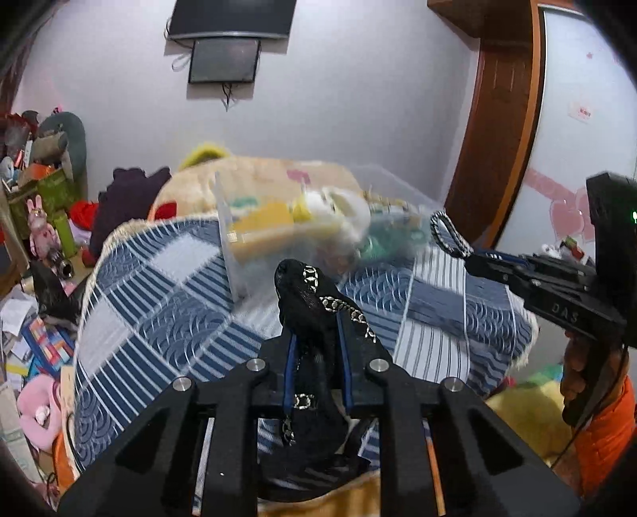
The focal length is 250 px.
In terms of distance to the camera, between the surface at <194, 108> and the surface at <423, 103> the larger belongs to the surface at <423, 103>.
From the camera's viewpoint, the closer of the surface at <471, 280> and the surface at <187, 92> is the surface at <471, 280>.
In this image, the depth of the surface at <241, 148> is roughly 1.40 m.
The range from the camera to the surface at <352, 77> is 1.33 m.
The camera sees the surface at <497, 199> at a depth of 1.61 m.
